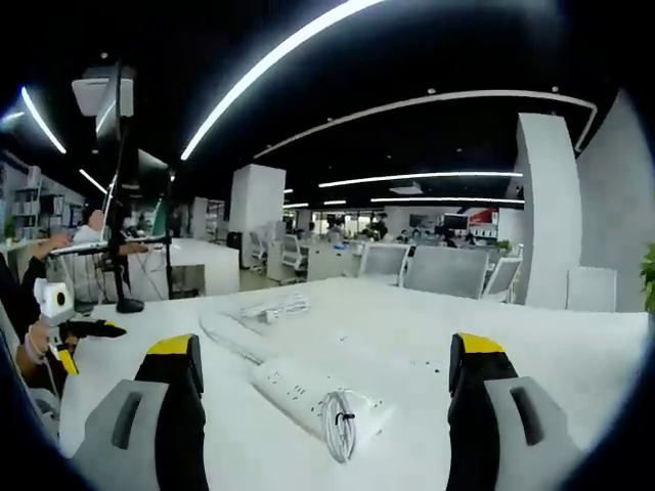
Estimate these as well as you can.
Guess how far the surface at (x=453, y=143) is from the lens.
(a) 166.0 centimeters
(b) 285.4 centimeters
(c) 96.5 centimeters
b
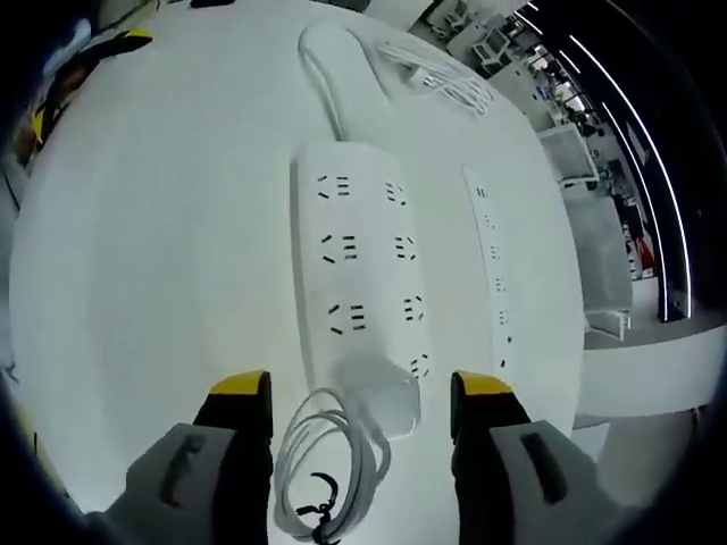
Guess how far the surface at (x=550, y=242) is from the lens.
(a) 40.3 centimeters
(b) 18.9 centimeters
a
